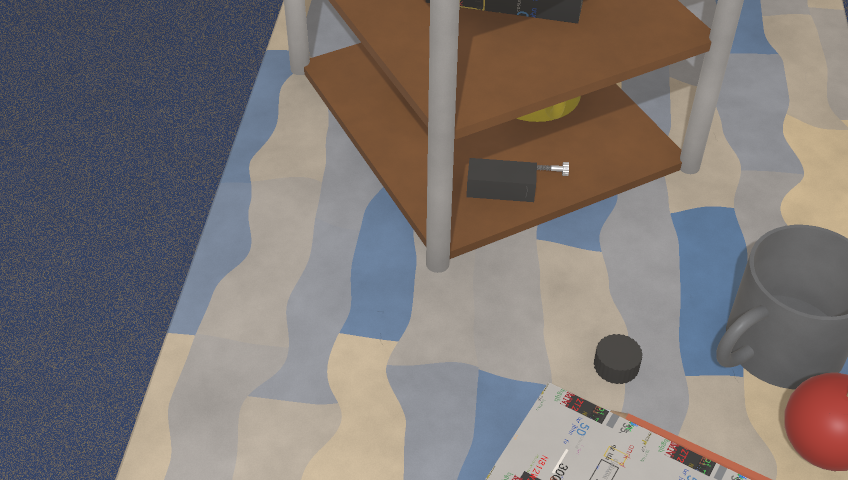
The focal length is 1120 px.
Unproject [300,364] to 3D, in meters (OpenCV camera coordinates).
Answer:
(-0.093, 0.094, 0.841)

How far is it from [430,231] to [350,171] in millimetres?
142

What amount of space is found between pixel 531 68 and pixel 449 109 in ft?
0.366

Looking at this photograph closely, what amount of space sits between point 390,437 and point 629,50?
352 mm

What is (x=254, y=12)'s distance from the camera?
230.9cm

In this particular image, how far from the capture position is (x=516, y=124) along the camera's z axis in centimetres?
101.4

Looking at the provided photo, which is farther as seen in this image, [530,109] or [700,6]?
[700,6]

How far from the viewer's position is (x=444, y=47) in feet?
2.422

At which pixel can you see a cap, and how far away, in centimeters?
(617, 358), 82.7 centimeters

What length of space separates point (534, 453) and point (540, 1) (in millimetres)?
361

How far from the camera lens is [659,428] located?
79.4cm

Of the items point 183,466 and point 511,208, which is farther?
point 511,208

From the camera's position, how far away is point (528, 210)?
94.0 centimetres

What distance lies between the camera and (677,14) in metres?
0.909

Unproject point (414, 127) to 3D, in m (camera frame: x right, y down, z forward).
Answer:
(-0.009, -0.101, 1.010)

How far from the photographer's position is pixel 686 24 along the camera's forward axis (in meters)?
0.900

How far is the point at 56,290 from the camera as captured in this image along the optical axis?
70.84 inches

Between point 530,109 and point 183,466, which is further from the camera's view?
point 530,109
